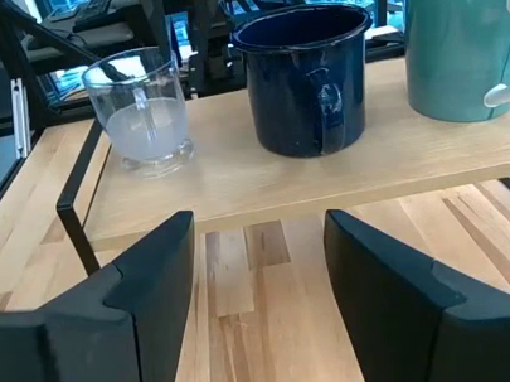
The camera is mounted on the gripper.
Tell me how wide the glossy black handled mug at [323, 125] is.
A) 5 cm
B) 8 cm
Answer:
B)
How far is the glossy black handled mug at [323, 125] from where the picture was taken?
A) 7 cm
B) 27 cm
C) 13 cm
Answer:
B)
